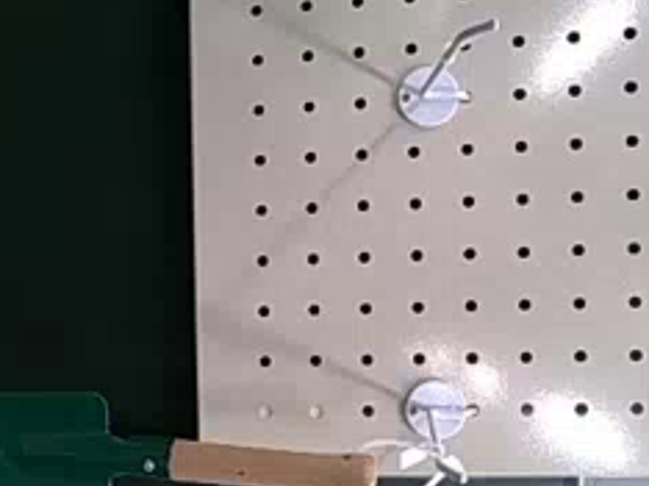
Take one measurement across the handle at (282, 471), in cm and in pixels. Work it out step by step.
Physical size ≈ 8.8 cm
Endpoints: (170, 463), (375, 479)
Size in the image = √((375 - 170)² + (479 - 463)²) = 206 px
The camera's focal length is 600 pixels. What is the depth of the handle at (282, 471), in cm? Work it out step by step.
Depth = focal length · physical size / size in the image = 600 · 8.8 / 206 = 25.6 cm
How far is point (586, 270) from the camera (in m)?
0.324
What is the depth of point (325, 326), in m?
0.341
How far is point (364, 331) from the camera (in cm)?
33.9
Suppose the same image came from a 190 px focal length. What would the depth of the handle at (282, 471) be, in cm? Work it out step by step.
Depth = focal length · physical size / size in the image = 190 · 8.8 / 206 = 8.1 cm
